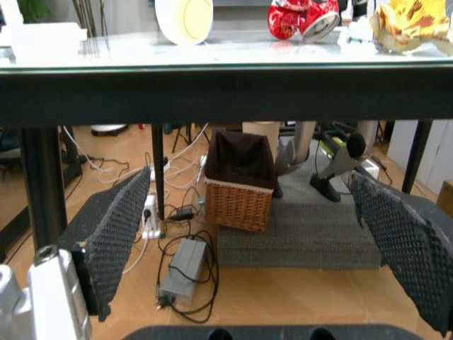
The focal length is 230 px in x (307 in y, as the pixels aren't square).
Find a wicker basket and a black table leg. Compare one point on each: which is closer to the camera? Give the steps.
Wicker basket: at (235, 205), depth ≈ 102.5 cm
Black table leg: at (39, 143), depth ≈ 30.0 cm
Depths: 30.0 < 102.5
Closer: black table leg
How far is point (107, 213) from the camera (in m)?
0.079
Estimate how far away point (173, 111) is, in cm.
22.4
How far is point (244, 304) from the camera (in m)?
0.924
